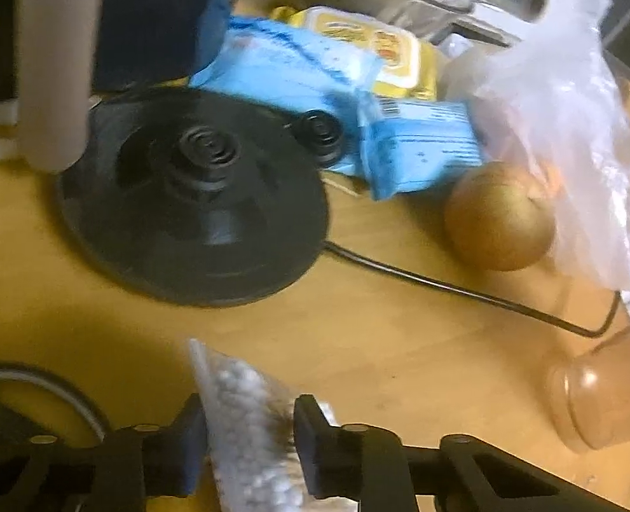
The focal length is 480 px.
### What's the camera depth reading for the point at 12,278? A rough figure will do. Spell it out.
Nineteen centimetres

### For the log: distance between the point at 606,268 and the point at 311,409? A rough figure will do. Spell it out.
Thirty-two centimetres

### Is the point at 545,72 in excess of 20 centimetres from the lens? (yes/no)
Yes

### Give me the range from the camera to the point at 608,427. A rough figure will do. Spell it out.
Twenty-six centimetres

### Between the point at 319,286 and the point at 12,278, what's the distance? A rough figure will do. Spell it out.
Sixteen centimetres

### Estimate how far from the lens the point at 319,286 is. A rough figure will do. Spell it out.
Twenty-six centimetres

